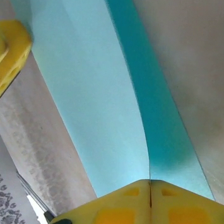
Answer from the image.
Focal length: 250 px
Input: Estimate the sideways and vertical offset of the paper at x=85, y=71 from the gripper's line of sight. (in m) Use a full sentence.
Output: The planar move that aligns the end effector with the paper at x=85, y=71 is 0.031 m to the left and 0.032 m up.
Input: How far forward of the tool tip is the paper at x=85, y=71, along the tool axis? (in m) Use a full sentence.
Output: In the gripper's forward direction, the gap from the tips to the paper at x=85, y=71 measures 0.047 m.
